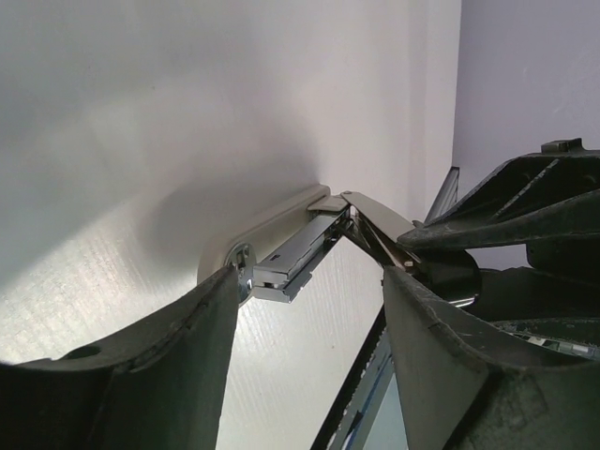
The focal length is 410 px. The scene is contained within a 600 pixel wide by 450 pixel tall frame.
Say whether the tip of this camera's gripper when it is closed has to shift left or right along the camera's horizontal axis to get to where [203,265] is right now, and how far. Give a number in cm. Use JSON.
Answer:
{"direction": "left", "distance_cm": 4.9}

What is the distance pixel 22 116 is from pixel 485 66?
0.737 metres

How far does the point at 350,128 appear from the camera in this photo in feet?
1.075

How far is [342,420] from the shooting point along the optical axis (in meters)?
0.436

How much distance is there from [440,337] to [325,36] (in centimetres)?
24.2

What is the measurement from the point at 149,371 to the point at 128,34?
5.05 inches

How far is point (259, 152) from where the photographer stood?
229mm

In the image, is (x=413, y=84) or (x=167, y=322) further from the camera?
(x=413, y=84)

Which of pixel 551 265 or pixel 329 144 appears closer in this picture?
pixel 551 265

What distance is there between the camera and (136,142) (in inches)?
6.24

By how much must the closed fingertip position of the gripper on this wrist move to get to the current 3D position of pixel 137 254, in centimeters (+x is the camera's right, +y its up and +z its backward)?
(-7.0, 0.6, -1.9)

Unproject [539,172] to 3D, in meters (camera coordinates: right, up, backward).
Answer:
(0.111, 0.025, -0.183)

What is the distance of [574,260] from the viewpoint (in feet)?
0.599

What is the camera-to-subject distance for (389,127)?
413 millimetres

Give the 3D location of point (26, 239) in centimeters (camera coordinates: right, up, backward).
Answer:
(-8.6, -0.5, -13.0)

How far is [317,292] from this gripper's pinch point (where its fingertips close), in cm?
18.4

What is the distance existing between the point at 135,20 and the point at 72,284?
98mm

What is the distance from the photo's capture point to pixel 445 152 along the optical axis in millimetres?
694

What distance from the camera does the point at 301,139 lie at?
266 millimetres

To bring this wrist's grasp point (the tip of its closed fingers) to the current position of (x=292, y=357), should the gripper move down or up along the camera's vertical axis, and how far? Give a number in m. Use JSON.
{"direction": "down", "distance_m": 0.083}

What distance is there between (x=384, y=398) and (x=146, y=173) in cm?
52.4

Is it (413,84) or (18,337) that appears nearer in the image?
(18,337)

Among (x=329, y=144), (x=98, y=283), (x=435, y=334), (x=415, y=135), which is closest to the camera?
(x=435, y=334)

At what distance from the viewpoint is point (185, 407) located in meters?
0.086

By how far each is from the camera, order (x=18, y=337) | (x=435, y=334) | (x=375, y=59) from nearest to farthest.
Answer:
(x=435, y=334)
(x=18, y=337)
(x=375, y=59)

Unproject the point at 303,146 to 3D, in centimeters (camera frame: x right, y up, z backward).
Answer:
(0.2, 5.2, -26.9)

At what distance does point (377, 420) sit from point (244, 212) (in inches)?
17.73
